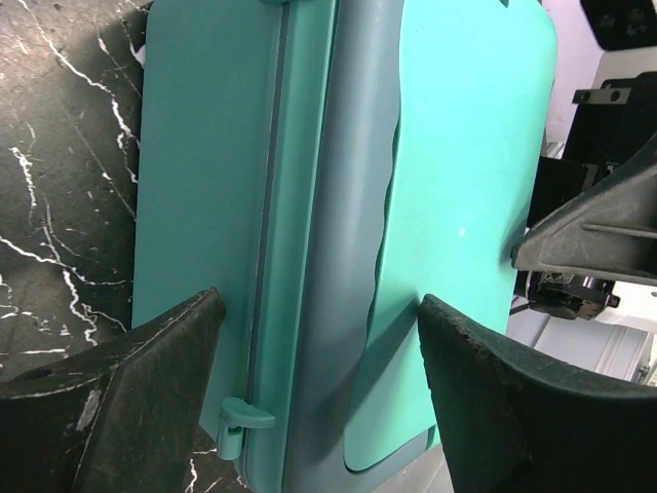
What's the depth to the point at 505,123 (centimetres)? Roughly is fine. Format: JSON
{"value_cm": 17}
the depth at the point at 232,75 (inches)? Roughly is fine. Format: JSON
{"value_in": 5}
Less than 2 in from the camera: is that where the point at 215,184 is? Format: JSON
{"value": false}
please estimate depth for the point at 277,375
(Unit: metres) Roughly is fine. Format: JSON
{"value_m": 0.12}
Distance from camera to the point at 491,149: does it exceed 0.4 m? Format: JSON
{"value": false}
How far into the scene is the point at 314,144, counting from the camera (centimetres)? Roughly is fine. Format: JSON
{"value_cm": 11}
